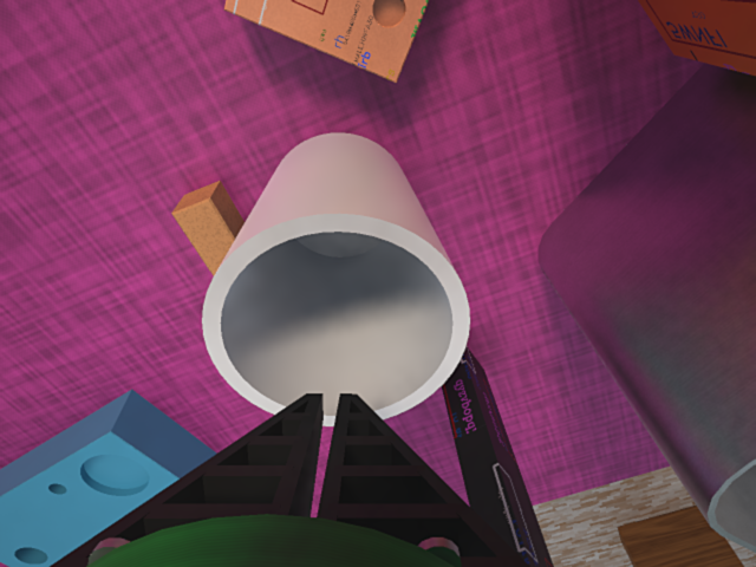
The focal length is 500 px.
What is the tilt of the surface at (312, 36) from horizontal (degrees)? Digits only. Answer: 0
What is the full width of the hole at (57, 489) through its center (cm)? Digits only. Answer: 0.9
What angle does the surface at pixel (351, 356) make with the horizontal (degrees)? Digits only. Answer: 86
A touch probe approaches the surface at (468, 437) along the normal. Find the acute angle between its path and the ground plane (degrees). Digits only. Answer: 0
